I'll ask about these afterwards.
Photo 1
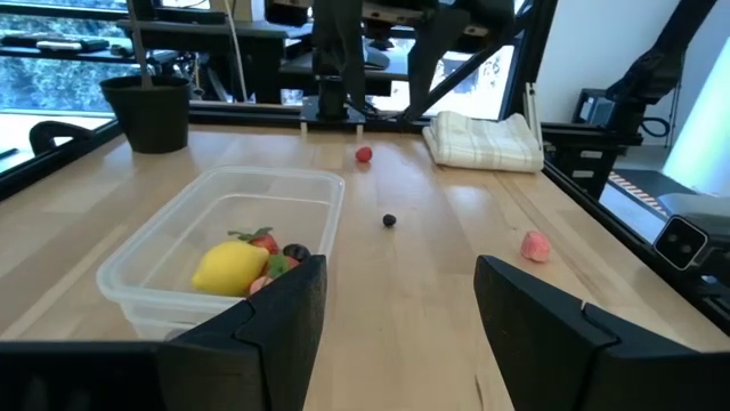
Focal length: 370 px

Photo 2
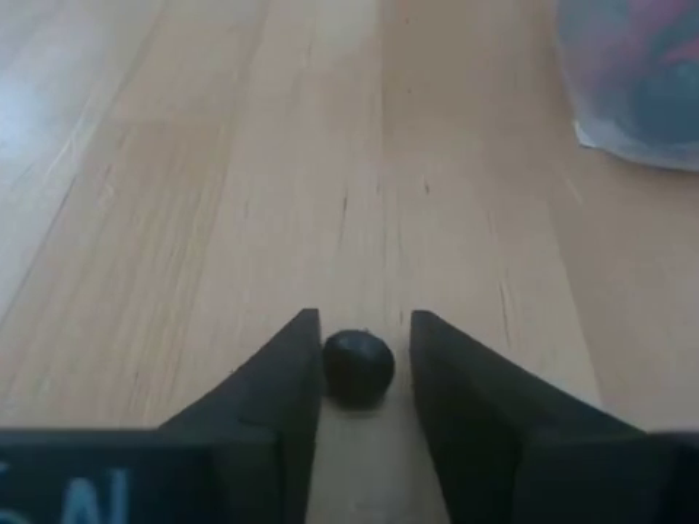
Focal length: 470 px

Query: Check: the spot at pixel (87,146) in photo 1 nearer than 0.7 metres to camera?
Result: Yes
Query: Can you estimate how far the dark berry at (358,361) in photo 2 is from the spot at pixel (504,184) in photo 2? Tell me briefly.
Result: 0.081 metres or so.
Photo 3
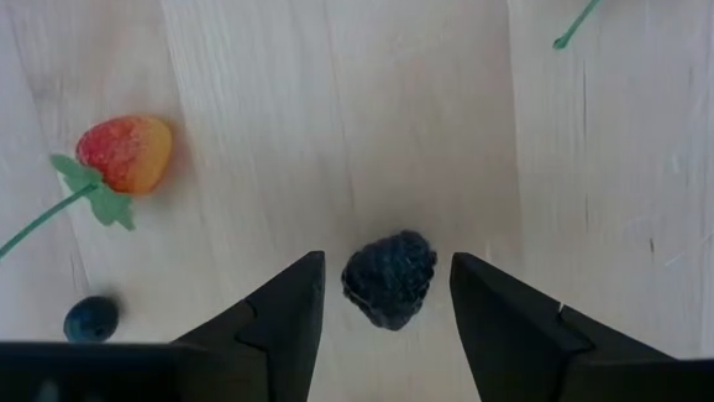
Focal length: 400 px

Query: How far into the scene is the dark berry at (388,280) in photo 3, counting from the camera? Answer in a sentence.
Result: It's 0.106 metres away.
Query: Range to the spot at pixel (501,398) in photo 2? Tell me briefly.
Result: Roughly 0.069 metres from the viewpoint.
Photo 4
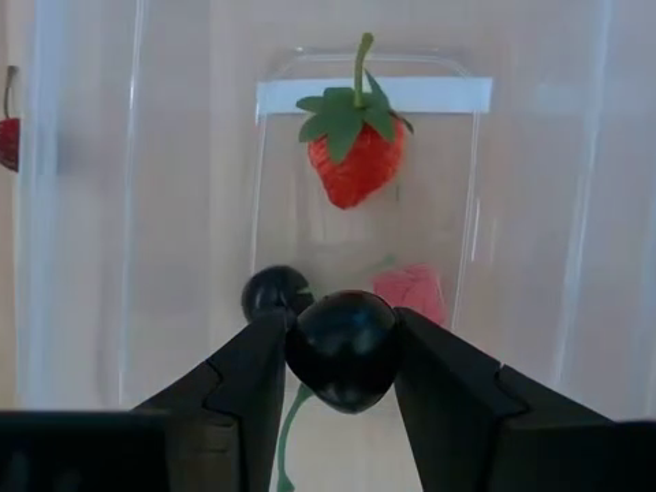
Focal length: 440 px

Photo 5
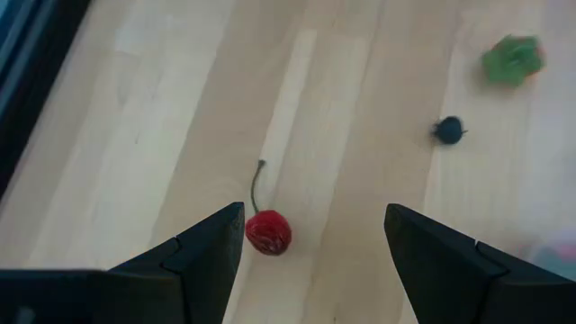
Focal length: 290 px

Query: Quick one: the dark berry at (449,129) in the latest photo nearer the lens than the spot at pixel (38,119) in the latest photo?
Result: Yes
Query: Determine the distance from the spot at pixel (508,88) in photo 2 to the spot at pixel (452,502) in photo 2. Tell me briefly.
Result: Approximately 0.149 metres.
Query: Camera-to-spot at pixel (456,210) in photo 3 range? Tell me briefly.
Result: Close to 0.119 metres.
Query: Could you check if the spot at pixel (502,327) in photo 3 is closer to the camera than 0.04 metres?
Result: No
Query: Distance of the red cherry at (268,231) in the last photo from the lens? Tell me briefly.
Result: Approximately 0.143 metres.
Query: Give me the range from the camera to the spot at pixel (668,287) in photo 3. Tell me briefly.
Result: Looks like 0.116 metres.
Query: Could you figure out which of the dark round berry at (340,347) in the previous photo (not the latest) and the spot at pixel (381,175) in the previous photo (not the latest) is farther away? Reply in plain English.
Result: the spot at pixel (381,175) in the previous photo (not the latest)
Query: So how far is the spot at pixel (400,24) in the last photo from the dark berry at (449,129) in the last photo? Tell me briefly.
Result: ~0.075 metres
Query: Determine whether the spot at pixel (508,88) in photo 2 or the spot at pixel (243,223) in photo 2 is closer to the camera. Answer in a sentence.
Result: The nearer one is the spot at pixel (243,223) in photo 2.
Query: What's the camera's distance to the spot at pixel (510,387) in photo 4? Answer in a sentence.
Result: It's roughly 0.067 metres from the lens.
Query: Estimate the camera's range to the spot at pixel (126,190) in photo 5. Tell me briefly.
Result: About 0.167 metres from the camera.
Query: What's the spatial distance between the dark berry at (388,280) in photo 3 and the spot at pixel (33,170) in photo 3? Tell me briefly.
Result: Around 0.122 metres.
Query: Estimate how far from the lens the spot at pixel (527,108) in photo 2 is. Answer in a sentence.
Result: It's 0.172 metres away.
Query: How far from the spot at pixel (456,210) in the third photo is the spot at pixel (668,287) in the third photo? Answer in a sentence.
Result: I get 0.065 metres.
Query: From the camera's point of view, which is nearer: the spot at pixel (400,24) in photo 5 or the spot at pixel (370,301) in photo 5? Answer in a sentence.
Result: The spot at pixel (370,301) in photo 5 is closer.
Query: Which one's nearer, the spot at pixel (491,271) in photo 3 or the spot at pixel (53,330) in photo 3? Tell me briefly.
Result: Looks like the spot at pixel (491,271) in photo 3.
